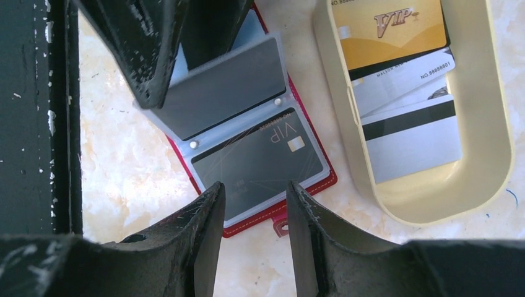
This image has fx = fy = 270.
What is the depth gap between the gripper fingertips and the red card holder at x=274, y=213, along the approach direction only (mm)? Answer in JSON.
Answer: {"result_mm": 18}
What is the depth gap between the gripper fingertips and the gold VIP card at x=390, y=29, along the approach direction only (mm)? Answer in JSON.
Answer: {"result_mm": 110}
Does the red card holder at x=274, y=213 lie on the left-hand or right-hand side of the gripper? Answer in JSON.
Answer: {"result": "right"}
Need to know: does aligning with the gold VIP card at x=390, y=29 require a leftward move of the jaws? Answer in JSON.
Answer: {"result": false}
